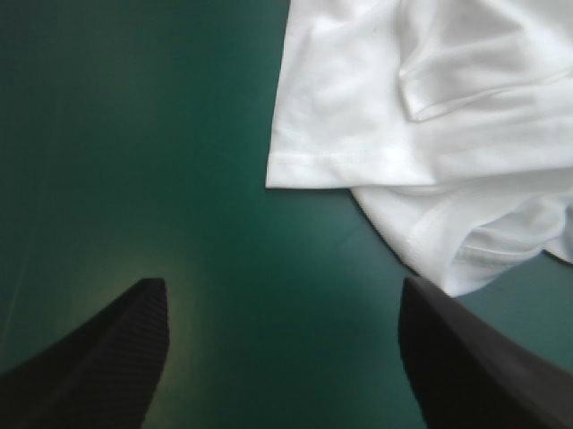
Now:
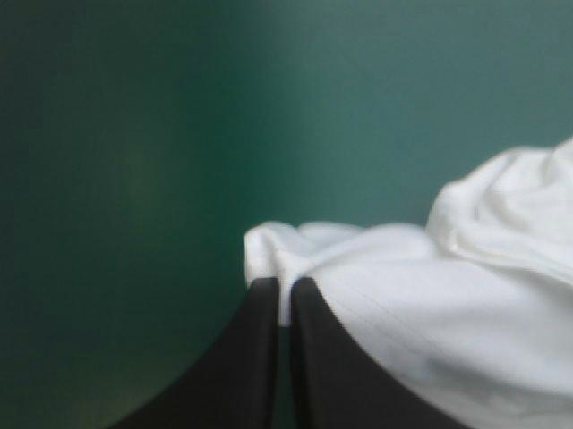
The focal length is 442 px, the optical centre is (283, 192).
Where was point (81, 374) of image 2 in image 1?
[25, 145]
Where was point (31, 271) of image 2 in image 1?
out of view
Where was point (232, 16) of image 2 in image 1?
out of view
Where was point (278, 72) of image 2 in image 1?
out of view
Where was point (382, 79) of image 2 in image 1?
out of view
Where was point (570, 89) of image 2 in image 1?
out of view
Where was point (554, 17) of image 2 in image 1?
out of view
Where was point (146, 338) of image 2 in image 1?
[97, 107]
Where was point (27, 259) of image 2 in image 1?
out of view
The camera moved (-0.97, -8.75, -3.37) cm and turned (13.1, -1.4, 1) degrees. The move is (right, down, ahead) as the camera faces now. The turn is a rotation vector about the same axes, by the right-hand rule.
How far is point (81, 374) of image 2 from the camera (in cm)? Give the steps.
Same point in image 1: (25, 145)
Lens distortion: small
Corrected for the turn = (25, 145) rotated by (-13.1, 1.4, -1) degrees = (39, 251)
Parallax in y = 251 − 374 = -123 px
Pixels from centre = 251 − 192 = 59 px
Depth = (focal length × move down − pixels from centre × move ahead) / parallax = (442 × (-8.75) − 59 × (-3.37)) / (-123) = (-3867.5 − (-198.83)) / (-123) = -3668.67 / (-123) = 29.8 cm
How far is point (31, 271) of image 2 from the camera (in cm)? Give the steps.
Same point in image 1: out of view, so can't triangulate
Depth by eye ≈ 33.5 cm
